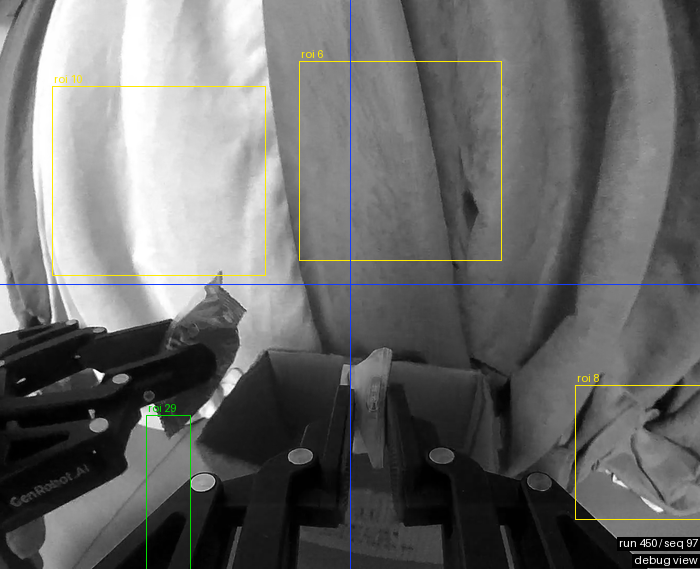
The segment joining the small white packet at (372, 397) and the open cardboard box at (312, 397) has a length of two hundred fifty-two millimetres.
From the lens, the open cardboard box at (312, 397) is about three hundred forty-three millimetres away.
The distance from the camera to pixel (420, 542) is one hundred ninety millimetres.
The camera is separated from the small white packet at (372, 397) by one hundred twelve millimetres.
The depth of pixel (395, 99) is one hundred eighty-one millimetres.
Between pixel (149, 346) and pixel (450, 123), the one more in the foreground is pixel (149, 346).
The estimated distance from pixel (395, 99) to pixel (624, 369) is three hundred fifteen millimetres.
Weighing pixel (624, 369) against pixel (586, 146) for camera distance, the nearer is pixel (586, 146).
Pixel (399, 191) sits two hundred eleven millimetres from the camera.
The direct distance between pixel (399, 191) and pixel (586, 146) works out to one hundred thirty-six millimetres.
